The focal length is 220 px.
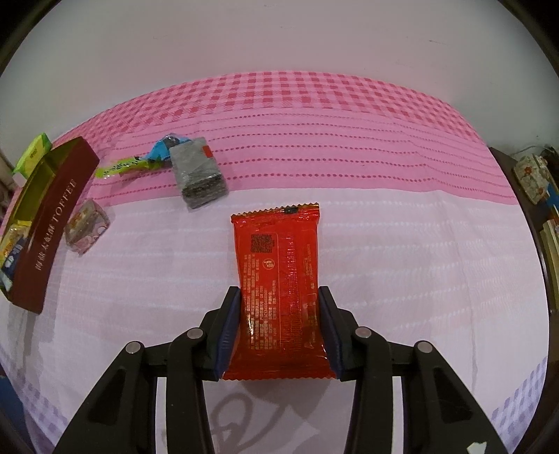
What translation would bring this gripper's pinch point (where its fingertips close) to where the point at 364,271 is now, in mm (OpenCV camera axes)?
(58, -12, 11)

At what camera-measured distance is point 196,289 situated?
0.452 ft

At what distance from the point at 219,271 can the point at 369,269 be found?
10.5 cm

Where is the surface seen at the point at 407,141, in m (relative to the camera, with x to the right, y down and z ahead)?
(0.152, -0.113, 0.205)

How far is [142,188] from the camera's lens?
0.593 feet

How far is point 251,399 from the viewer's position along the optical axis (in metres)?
0.104

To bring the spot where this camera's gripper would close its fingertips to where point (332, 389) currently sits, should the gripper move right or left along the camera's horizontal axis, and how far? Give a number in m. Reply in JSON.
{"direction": "right", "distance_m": 0.032}

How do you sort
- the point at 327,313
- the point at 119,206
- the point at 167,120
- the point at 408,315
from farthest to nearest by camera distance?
the point at 167,120 > the point at 119,206 > the point at 408,315 > the point at 327,313

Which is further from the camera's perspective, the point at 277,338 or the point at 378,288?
the point at 378,288

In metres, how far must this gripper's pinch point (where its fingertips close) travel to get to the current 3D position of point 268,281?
0.027

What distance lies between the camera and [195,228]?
0.158 meters

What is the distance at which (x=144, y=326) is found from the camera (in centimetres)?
12.4

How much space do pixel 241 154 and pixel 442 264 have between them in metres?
0.206

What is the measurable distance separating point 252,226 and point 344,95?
255 millimetres

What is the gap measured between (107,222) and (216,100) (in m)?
0.213

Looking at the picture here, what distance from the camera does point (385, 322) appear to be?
0.124m

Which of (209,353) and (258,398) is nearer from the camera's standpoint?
(209,353)

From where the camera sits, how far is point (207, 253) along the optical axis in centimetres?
14.9

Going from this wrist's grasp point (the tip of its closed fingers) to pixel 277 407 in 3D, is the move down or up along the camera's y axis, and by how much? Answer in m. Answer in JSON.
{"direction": "down", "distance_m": 0.069}

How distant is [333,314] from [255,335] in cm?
3.8

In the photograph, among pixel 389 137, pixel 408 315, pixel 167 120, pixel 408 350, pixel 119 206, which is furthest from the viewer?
pixel 167 120

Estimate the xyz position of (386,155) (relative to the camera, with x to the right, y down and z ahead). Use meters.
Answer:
(0.111, -0.084, 0.192)

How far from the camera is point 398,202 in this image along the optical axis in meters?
0.166

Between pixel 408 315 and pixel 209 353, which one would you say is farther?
pixel 408 315

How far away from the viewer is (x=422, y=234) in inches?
5.98

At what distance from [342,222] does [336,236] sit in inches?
0.51

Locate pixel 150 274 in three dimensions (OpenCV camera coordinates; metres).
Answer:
(-0.100, 0.029, 0.142)
